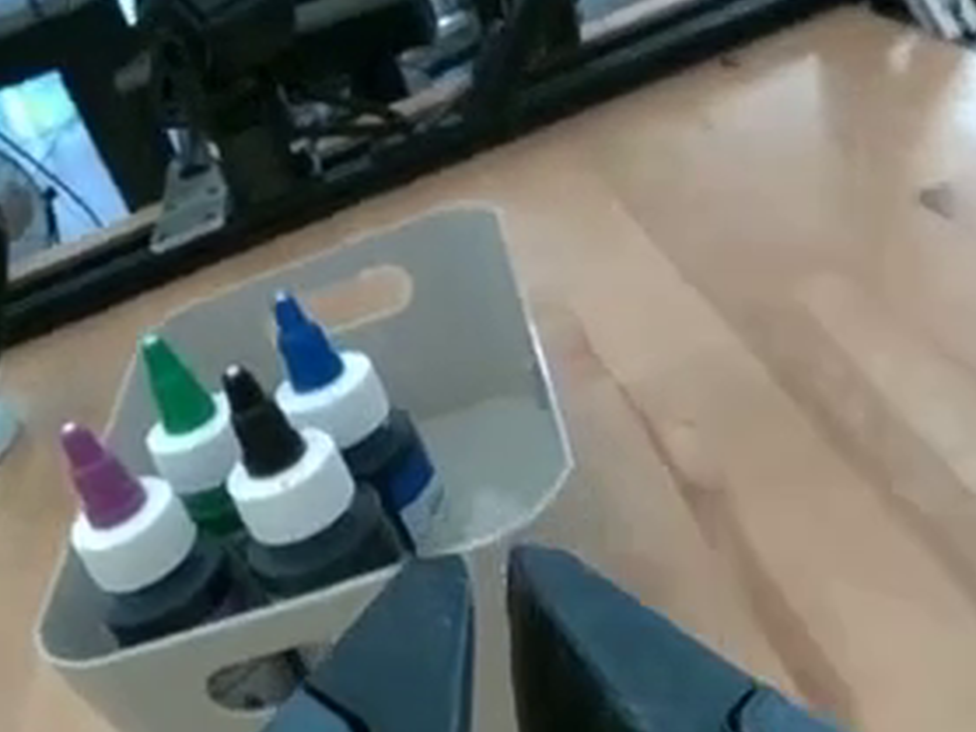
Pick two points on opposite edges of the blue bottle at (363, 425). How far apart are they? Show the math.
Real size ≈ 6.7 cm
Endpoints: (277, 334), (443, 510)
Size in the image = √((443 − 277)² + (510 − 334)²) = 242 px
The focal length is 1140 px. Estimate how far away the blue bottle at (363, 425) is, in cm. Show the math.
Depth = focal length × real size / size in the image = 1140 × 6.7 / 242 = 31.6 cm
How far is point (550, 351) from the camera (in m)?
0.461
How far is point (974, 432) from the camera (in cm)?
33.1
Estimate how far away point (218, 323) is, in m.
0.426
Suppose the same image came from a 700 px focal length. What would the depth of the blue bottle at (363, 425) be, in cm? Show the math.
Depth = focal length × real size / size in the image = 700 × 6.7 / 242 = 19.4 cm
